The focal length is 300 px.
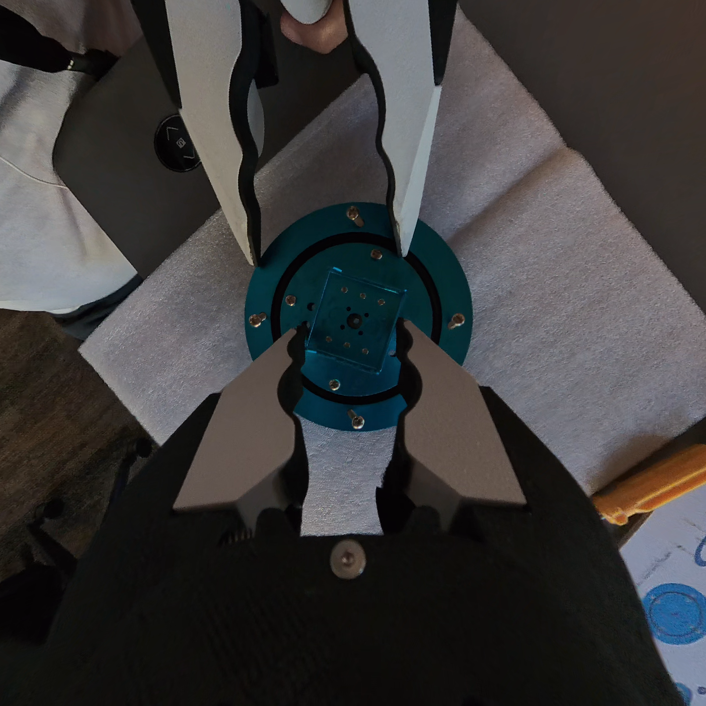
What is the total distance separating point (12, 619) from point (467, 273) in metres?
0.917

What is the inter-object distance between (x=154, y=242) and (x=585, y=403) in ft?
0.940

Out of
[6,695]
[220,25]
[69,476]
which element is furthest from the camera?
[69,476]

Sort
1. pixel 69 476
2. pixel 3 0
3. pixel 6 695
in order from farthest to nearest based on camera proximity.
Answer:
1. pixel 69 476
2. pixel 6 695
3. pixel 3 0

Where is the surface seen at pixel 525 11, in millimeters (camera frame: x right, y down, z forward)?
(97, -193, 167)

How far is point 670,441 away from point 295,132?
0.291 metres

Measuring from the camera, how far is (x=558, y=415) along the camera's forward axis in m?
0.179

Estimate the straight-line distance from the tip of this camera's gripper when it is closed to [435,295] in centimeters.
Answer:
4.8

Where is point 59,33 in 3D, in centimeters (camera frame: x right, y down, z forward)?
(-16.6, -18.1, 16.7)

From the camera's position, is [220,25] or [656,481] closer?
[220,25]

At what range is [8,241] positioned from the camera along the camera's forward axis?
0.200 m

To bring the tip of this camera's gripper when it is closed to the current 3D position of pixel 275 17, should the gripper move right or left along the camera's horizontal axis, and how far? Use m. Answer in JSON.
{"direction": "left", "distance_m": 0.044}

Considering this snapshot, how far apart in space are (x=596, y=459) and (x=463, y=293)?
0.133m

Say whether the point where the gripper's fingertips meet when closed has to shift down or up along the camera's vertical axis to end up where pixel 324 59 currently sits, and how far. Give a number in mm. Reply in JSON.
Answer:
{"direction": "up", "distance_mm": 161}

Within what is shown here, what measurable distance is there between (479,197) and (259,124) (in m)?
0.127

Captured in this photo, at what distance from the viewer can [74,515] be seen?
0.990m

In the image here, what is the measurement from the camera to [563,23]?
0.166 m

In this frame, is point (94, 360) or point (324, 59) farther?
point (94, 360)

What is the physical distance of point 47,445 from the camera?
981mm

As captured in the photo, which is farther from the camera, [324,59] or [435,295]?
[324,59]

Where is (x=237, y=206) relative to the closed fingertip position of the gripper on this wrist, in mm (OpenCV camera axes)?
(-49, -51, -24)

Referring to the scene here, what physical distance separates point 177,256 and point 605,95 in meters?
0.267

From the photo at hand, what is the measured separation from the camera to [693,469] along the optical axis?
0.164 meters

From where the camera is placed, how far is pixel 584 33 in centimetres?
16.5

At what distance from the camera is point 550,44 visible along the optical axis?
0.549 ft

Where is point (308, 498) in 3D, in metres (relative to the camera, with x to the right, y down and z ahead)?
(-0.029, 0.095, 0.194)

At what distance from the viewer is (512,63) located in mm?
170
